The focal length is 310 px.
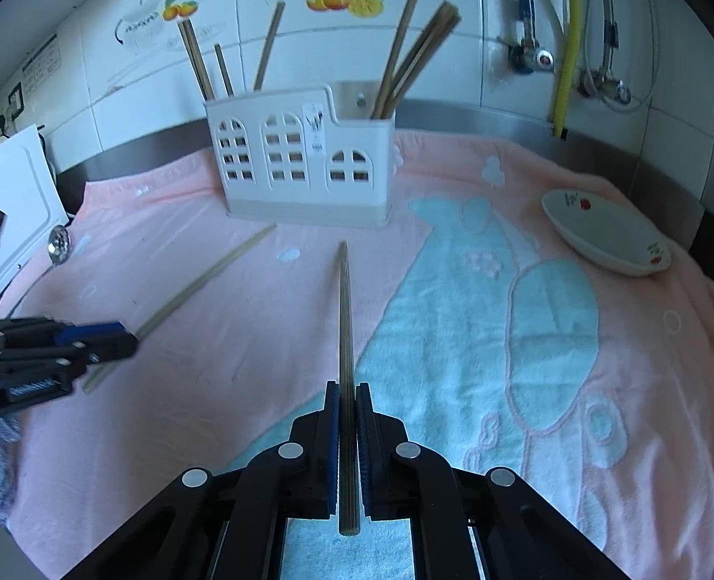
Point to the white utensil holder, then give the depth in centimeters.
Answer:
(304, 159), 27.1 centimeters

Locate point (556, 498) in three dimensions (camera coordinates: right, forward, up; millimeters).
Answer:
(106, 106, -104)

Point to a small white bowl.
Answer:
(603,235)

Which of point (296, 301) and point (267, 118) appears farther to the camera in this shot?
point (267, 118)

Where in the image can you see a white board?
(21,195)

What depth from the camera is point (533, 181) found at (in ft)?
1.171

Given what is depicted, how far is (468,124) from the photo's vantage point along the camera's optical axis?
350 millimetres

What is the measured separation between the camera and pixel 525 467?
0.123 metres

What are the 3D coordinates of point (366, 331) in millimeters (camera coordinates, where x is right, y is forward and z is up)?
(6, 200, -27)

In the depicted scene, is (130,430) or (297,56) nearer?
(130,430)

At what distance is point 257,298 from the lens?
22.5 cm

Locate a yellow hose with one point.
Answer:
[569, 56]

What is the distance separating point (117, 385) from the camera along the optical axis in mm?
160

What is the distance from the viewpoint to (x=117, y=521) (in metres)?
0.090

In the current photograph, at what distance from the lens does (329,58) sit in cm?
32.9

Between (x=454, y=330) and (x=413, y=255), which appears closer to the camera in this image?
(x=454, y=330)

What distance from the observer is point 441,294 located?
0.744ft

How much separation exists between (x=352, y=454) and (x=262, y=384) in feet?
0.295

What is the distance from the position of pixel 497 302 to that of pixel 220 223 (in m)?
0.299

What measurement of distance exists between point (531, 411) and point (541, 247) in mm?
202

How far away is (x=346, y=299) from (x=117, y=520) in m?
0.209
